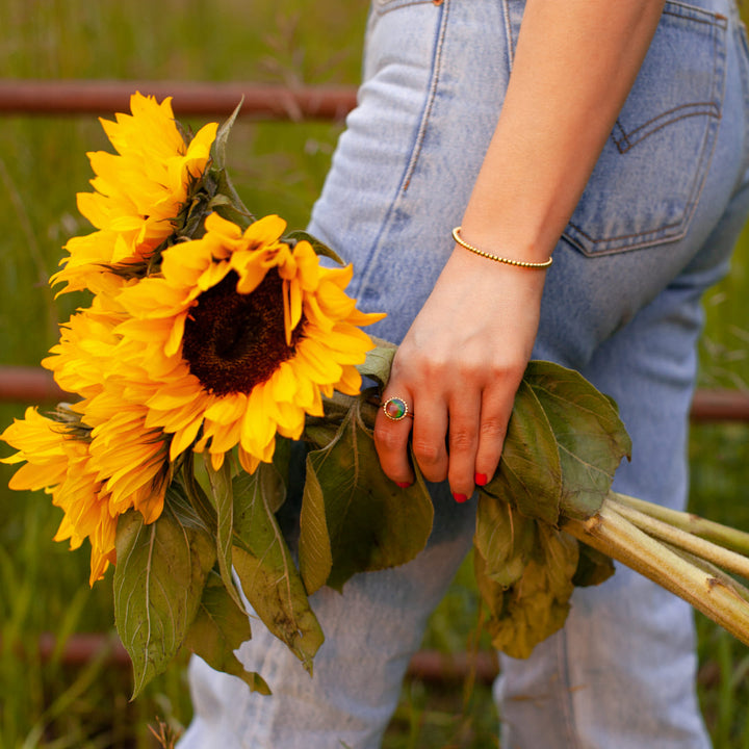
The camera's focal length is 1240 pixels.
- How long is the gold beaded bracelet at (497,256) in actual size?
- about 59 mm
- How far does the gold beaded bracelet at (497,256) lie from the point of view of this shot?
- about 737 mm
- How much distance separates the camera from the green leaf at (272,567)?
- about 783 mm
